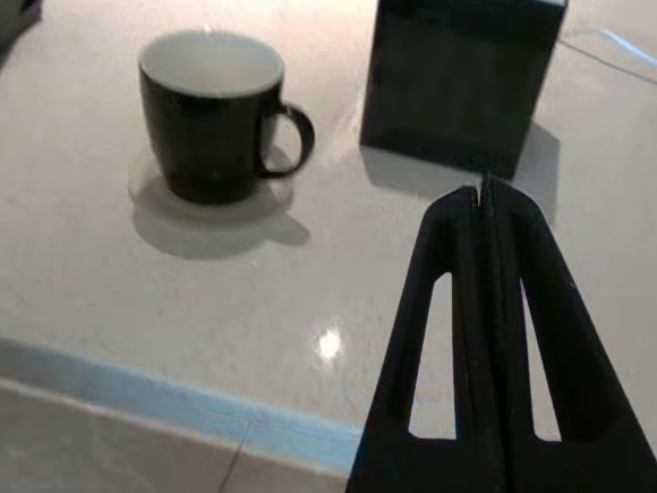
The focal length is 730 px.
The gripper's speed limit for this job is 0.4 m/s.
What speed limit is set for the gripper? The gripper's speed limit is 0.4 m/s.
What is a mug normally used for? A mug is normally used for drinking hot drinks such as coffee or tea.
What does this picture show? A black gripper reaches over a pale, glossy surface that holds a dark mug with a white inside and a black box-shaped object.
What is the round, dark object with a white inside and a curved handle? It is a mug.
Tell me if the cup located at 214,113 is wider than 0.2 metres. Yes or no? no
